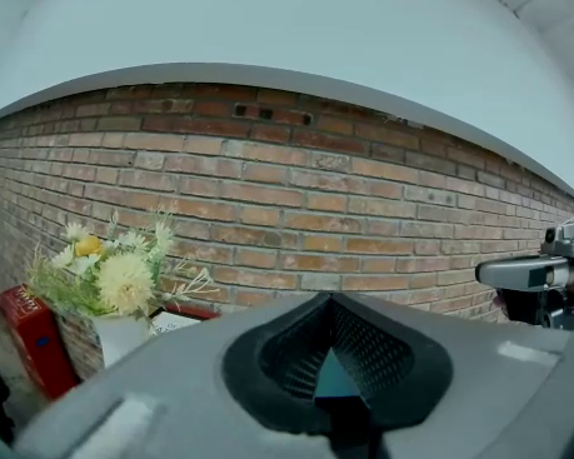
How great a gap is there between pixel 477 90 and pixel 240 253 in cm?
91.9

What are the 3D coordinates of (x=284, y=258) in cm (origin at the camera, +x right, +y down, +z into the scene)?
(-0.8, 8.0, 53.2)

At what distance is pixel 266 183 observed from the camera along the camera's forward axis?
508mm

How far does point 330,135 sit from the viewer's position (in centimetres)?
48.8

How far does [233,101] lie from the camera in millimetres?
478

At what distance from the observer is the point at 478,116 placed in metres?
0.332

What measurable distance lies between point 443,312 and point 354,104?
0.828 meters

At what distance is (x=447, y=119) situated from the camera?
35.9 centimetres

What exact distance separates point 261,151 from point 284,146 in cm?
6.4

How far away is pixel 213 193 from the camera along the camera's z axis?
20.20 inches

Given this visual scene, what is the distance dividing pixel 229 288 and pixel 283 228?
9.17 inches

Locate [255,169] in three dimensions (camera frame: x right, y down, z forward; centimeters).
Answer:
(-8.9, -16.2, 50.4)

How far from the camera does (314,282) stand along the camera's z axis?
21.25 inches

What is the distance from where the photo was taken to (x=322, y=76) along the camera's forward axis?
340 millimetres

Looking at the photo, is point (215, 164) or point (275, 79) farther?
point (215, 164)

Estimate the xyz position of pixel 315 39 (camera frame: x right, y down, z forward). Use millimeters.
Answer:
(48, -458, 320)

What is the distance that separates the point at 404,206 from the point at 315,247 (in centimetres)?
30.7

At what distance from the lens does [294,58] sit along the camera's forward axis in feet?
1.083

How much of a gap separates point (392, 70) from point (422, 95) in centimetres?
10.5

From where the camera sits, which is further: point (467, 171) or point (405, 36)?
point (467, 171)
